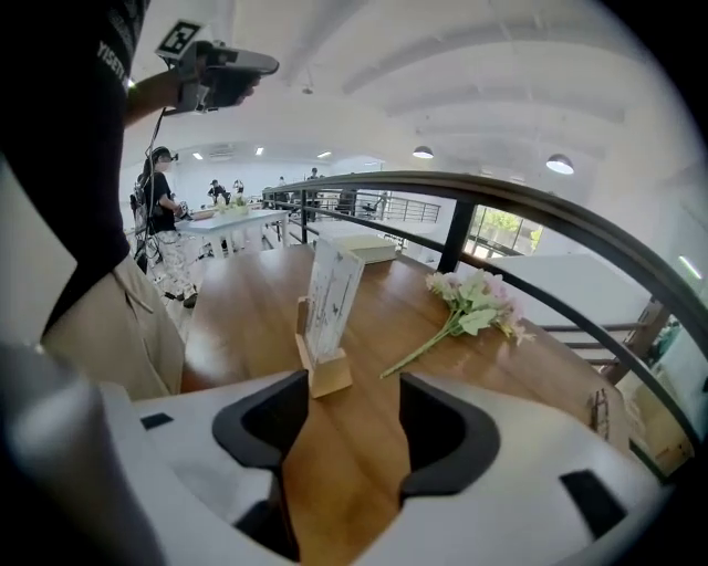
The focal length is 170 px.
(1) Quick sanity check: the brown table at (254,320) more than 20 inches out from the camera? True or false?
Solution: False
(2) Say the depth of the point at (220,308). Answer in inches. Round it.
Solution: 10 inches
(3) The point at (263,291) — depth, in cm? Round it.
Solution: 32 centimeters
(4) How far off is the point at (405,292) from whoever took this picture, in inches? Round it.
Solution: 13 inches
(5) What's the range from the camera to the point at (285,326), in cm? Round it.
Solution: 24 centimeters
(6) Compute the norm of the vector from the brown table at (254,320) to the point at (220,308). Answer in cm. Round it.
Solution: 8 centimeters
